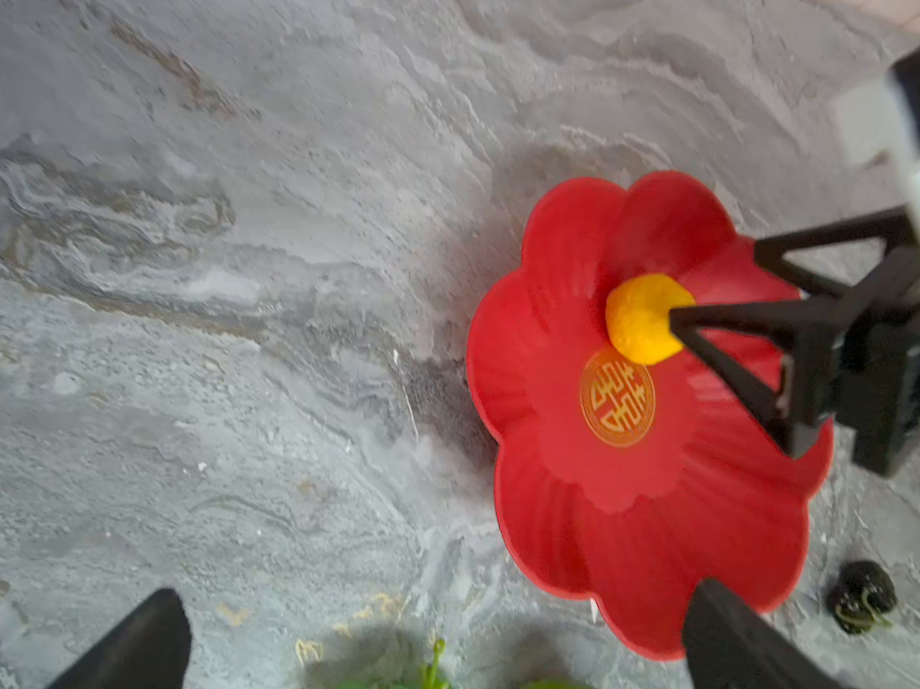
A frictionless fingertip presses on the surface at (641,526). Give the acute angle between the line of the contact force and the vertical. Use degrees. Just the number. 32
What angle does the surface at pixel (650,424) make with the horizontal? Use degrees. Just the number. 0
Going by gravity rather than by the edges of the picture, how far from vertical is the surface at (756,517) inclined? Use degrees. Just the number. 43
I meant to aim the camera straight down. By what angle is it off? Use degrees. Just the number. 24
